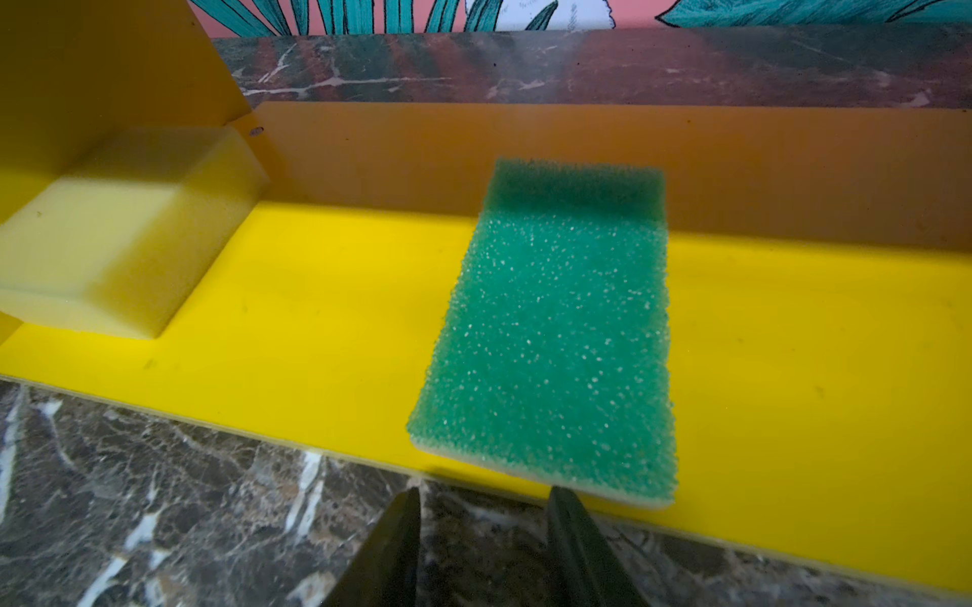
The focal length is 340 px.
Operator: Turn the image upside down: which of the green sponge at (544, 403) or the pale yellow sponge at (109, 247) would now appear lower?
A. the pale yellow sponge
B. the green sponge
Robot: A
Operator: Sweeping a vertical line from the image's left edge toward its right, would it reach the pale yellow sponge at (109, 247) before the green sponge at (544, 403)?
A. yes
B. no
Robot: A
Operator: If you flipped this picture across its horizontal axis, on which side of the pale yellow sponge at (109, 247) would the green sponge at (544, 403) be: left or right?
A. left
B. right
Robot: B
Operator: After rotating the image 180 degrees, would the green sponge at (544, 403) be shown higher than the pale yellow sponge at (109, 247)?
A. no
B. yes
Robot: B
